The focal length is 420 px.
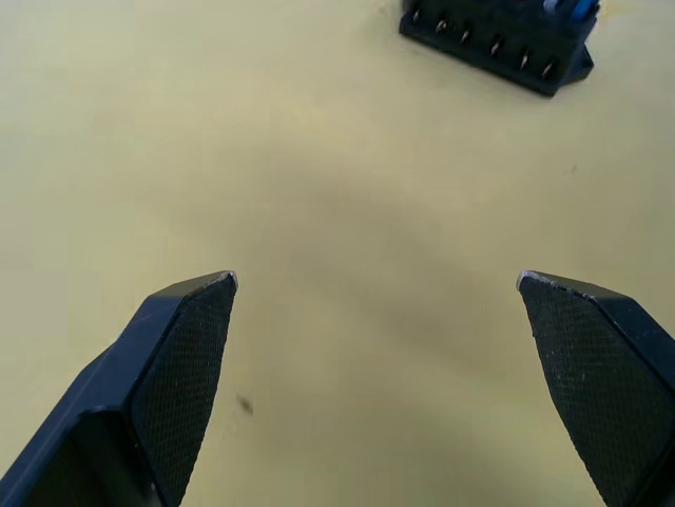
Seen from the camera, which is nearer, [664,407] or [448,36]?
[664,407]

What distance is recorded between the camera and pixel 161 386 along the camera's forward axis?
0.06 m

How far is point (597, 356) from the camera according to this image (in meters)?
0.07

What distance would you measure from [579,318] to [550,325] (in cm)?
1.2

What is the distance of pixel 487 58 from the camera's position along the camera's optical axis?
200 millimetres

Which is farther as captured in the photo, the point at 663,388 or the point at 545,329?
the point at 545,329

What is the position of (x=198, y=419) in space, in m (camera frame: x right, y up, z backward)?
(-0.025, -0.030, -0.076)

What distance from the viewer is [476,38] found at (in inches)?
7.84

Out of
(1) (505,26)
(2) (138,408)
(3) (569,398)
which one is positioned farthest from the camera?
(1) (505,26)

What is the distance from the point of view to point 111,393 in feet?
0.19

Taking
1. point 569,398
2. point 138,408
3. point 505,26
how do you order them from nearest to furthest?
point 138,408 < point 569,398 < point 505,26

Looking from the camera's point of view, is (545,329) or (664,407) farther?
(545,329)

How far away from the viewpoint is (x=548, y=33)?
0.601 feet

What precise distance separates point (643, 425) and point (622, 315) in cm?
1.8

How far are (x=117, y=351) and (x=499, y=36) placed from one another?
207 mm

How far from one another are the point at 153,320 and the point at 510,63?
201mm

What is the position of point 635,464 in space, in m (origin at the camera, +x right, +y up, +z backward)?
(0.046, -0.032, -0.064)

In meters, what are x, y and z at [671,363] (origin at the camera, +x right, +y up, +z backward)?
(0.050, -0.016, -0.061)

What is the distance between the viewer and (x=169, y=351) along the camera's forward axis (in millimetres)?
65

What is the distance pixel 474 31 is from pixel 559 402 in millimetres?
179

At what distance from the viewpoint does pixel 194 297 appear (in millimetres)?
78

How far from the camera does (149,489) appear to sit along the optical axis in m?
0.06

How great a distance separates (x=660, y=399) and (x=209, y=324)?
0.247 feet
